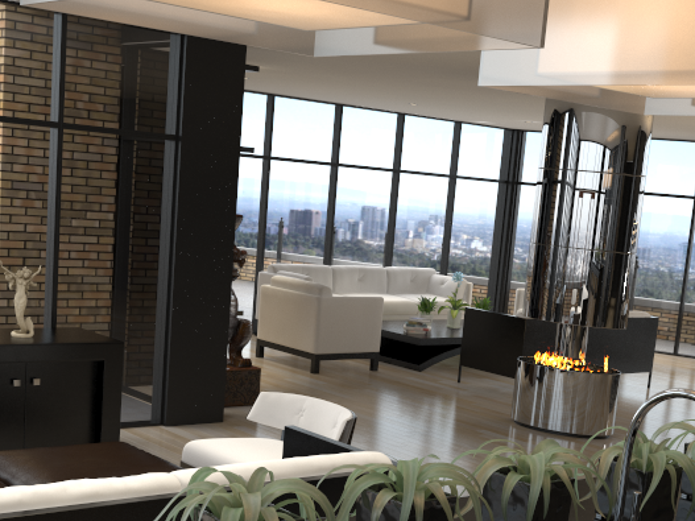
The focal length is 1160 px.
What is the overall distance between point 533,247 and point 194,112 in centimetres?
293

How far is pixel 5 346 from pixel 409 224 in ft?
28.7

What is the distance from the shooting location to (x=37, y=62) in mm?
7617

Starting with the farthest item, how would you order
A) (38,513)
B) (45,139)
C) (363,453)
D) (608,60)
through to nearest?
(45,139) → (363,453) → (38,513) → (608,60)

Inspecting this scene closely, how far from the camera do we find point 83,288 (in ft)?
26.1

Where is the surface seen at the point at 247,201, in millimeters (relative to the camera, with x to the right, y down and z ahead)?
(-1135, -658, 13475)

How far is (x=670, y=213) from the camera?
592 inches

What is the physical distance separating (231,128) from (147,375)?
6.06ft

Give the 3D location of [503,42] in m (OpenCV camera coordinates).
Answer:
(0.23, -0.32, 1.76)

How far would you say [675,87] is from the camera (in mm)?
2350

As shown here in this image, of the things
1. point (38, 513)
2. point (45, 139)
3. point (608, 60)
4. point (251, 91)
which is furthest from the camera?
point (251, 91)

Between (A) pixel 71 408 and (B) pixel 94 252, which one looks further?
(B) pixel 94 252

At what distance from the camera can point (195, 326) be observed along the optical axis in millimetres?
8401

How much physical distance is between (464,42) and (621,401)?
31.7ft

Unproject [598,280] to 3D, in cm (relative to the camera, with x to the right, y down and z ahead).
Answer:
(194, 15, 901)

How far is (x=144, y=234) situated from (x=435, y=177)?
7556 mm

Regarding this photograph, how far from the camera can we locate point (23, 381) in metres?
6.98

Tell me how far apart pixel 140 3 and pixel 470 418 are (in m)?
7.95

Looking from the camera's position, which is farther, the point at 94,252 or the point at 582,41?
the point at 94,252

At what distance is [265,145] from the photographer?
13564 millimetres

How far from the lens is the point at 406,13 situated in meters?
1.54

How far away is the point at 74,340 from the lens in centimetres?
715

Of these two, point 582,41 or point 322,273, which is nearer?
point 582,41
